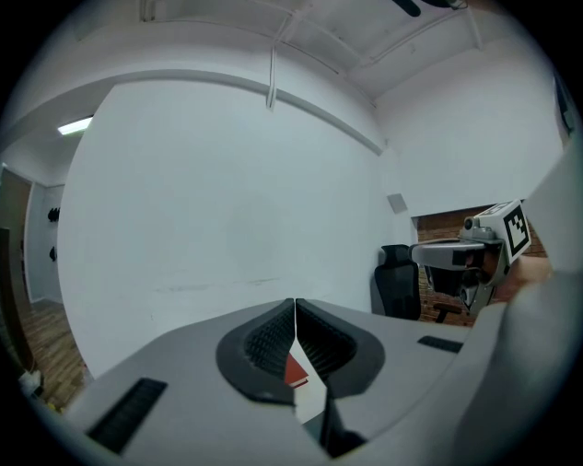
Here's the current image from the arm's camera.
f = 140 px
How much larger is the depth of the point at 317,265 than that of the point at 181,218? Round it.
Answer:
Around 27 centimetres
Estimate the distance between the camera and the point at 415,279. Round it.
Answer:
Around 92 centimetres
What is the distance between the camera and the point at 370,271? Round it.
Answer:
Around 94 centimetres
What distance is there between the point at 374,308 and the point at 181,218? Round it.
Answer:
Around 136 centimetres
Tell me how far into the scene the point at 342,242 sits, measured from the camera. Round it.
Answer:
Around 81 centimetres
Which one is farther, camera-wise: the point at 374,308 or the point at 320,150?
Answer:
The point at 374,308
